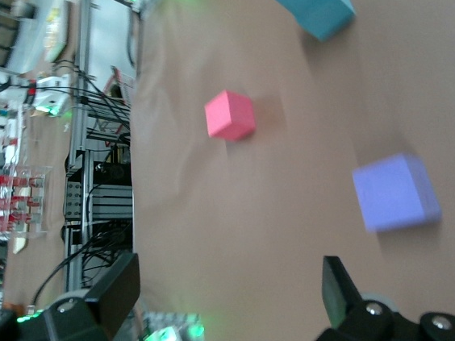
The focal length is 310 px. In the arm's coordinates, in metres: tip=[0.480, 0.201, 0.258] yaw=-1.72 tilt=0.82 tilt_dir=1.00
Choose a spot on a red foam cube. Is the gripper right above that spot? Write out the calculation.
Red foam cube: pixel (230, 114)
Spot straight below the gripper: (406, 230)
Gap right in the picture ~ -0.230 m
Gap up in the picture ~ 0.173 m
Picture right, in the arm's axes = (cos(yaw), sin(yaw)) = (cos(-1.72), sin(-1.72)) = (-0.149, -0.989)
Picture up, in the arm's axes = (-sin(yaw), cos(yaw)) = (0.989, -0.149)
Move = gap right * picture right + gap up * picture up = -0.230 * (-0.149, -0.989) + 0.173 * (0.989, -0.149) = (0.205, 0.202) m
Target = tip + move = (0.480, 0.201) + (0.205, 0.202) = (0.685, 0.403) m
Distance to move = sqrt(0.205**2 + 0.202**2) = 0.288 m
Lined up (within 0.02 m)? 0.288 >= 0.02, so no
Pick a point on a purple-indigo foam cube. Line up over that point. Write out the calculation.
Purple-indigo foam cube: pixel (394, 191)
Spot straight below the gripper: (406, 230)
Gap right in the picture ~ 0.015 m, ignoring height (the point only appears left of the landing spot because of the viewpoint)
Gap up in the picture ~ 0.042 m
Picture right, in the arm's axes = (cos(yaw), sin(yaw)) = (cos(-1.72), sin(-1.72)) = (-0.149, -0.989)
Picture up, in the arm's axes = (-sin(yaw), cos(yaw)) = (0.989, -0.149)
Move = gap right * picture right + gap up * picture up = 0.015 * (-0.149, -0.989) + 0.042 * (0.989, -0.149) = (0.039, -0.021) m
Target = tip + move = (0.480, 0.201) + (0.039, -0.021) = (0.519, 0.180) m
Distance to move = sqrt(0.039**2 + (-0.021)**2) = 0.044 m
Lined up already (within 0.02 m)? 0.044 >= 0.02, so no
